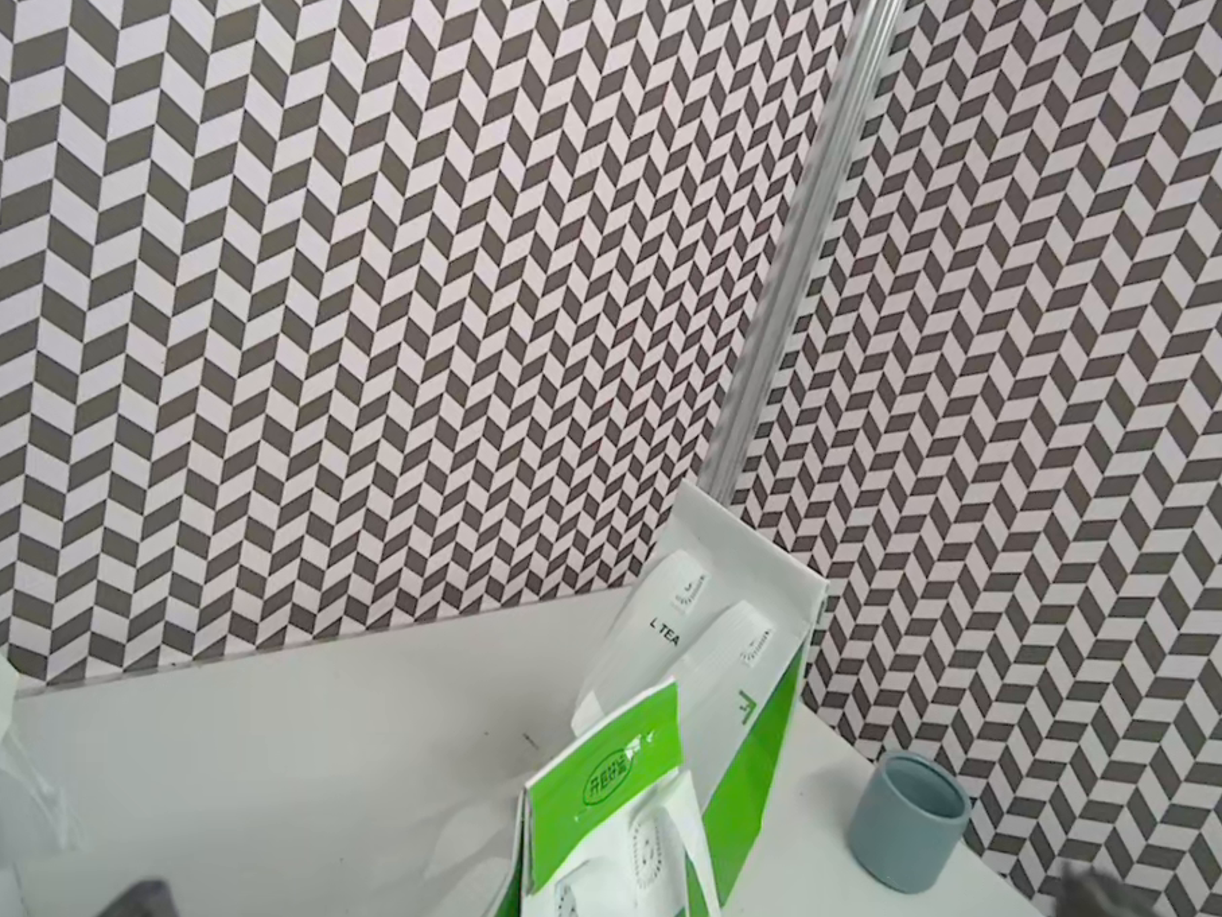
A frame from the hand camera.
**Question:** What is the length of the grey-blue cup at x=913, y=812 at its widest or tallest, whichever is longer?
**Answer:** That's around 100 mm.

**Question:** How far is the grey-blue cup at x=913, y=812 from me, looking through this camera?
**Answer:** 671 mm, roughly.

